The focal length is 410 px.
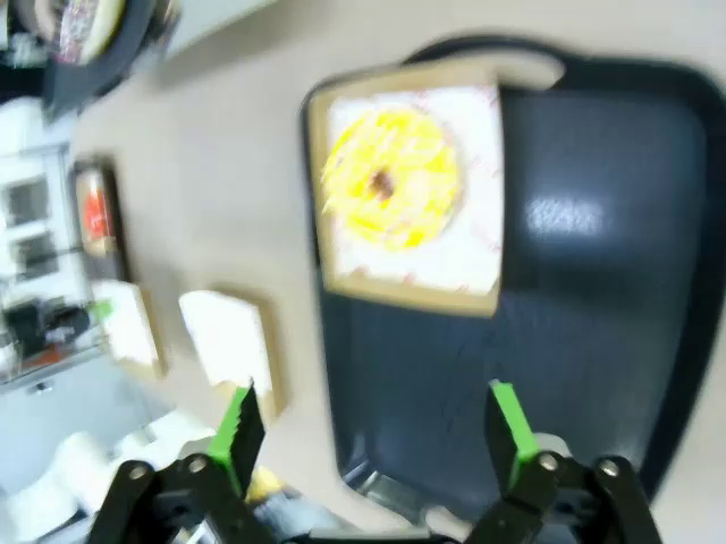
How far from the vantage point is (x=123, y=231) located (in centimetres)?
61.8

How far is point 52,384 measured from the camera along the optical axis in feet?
9.957

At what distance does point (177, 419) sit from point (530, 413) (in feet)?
2.932

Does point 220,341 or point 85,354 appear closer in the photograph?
point 220,341

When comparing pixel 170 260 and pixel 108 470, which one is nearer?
pixel 170 260

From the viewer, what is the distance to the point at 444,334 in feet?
0.973

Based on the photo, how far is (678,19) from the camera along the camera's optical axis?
14.6 centimetres

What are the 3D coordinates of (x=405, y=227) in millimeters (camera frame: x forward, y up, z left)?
(252, 33, -23)

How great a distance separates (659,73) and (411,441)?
0.335 metres

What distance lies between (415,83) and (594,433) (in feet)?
0.847

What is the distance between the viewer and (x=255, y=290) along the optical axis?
42.5 cm

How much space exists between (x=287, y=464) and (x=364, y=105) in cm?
44.7

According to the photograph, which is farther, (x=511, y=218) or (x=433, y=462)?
(x=433, y=462)

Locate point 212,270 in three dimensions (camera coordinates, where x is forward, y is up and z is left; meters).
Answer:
(0.466, 0.013, 0.185)

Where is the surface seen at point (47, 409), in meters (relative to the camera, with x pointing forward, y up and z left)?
(2.982, -1.246, 3.109)

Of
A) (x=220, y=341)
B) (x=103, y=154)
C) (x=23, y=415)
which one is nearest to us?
(x=220, y=341)

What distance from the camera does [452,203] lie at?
23.5 cm

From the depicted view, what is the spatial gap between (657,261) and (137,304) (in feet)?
1.853

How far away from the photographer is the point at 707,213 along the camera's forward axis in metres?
0.167

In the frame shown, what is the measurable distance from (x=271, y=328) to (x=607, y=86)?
1.211 ft

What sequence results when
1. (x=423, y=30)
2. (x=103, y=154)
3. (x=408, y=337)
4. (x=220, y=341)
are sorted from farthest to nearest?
(x=103, y=154) → (x=220, y=341) → (x=408, y=337) → (x=423, y=30)

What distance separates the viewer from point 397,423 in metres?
0.350

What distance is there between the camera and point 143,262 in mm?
595
